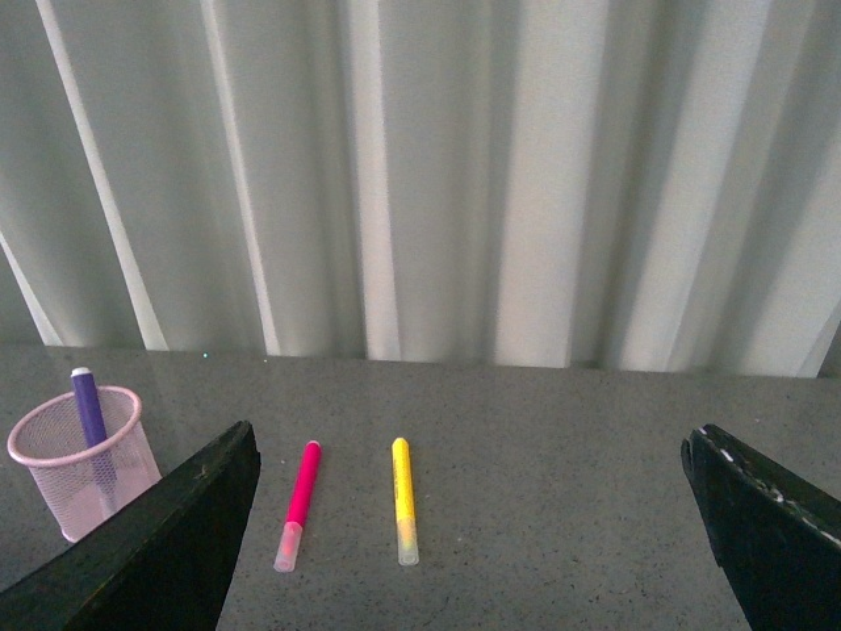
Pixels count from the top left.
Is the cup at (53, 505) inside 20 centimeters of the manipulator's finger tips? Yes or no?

No

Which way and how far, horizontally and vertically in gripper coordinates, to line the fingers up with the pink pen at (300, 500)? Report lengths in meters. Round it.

Left by 0.11 meters / down by 0.29 meters

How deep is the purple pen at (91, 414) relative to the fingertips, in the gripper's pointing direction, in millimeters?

238 millimeters

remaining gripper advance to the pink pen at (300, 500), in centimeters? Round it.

24 centimeters

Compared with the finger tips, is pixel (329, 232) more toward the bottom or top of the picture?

Top

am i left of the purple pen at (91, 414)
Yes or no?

No

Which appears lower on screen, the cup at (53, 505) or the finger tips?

The cup at (53, 505)

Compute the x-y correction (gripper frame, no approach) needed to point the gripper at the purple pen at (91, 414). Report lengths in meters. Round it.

Left by 0.27 meters / down by 0.20 meters

